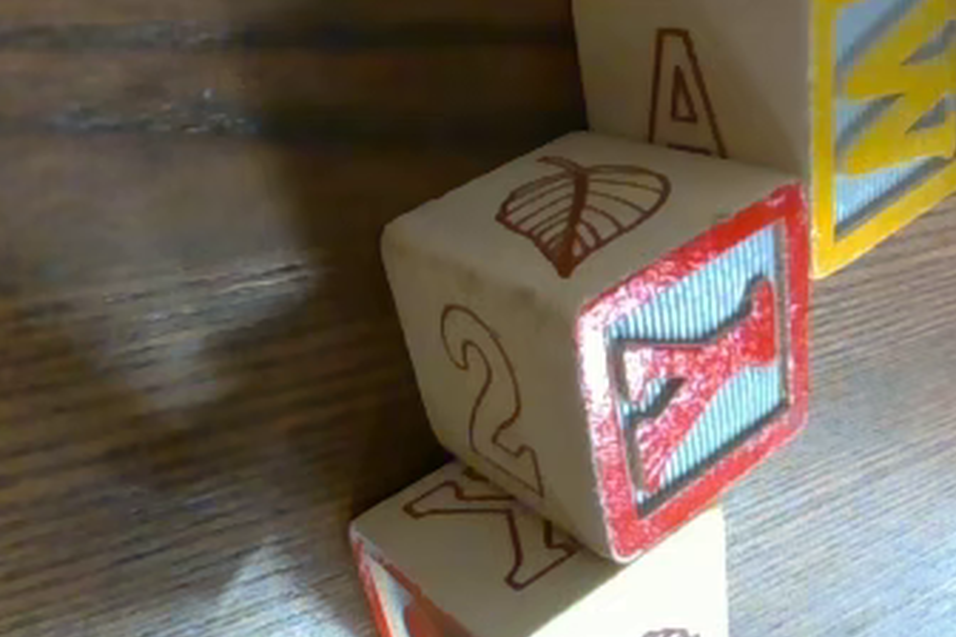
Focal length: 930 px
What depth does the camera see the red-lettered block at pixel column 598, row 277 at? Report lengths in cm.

7.9 cm

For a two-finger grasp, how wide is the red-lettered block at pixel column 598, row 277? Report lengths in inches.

1.7 in

